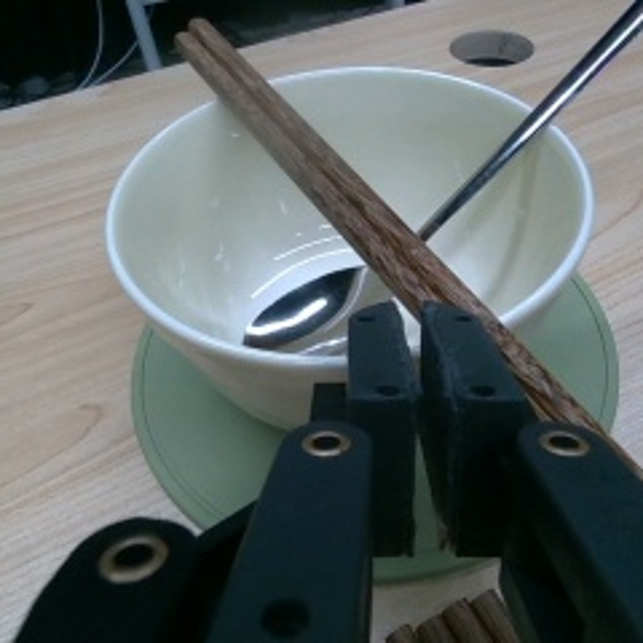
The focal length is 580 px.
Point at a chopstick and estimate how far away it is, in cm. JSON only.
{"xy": [403, 261], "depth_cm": 10.4}
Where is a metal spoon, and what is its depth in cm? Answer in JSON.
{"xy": [309, 309], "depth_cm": 18.0}
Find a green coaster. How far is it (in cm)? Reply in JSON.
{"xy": [207, 446], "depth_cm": 17.5}
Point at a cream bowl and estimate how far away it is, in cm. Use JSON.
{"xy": [223, 237], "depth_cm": 19.0}
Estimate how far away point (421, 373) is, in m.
0.090
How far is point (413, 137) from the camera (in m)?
0.194
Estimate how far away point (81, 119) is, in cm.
32.2
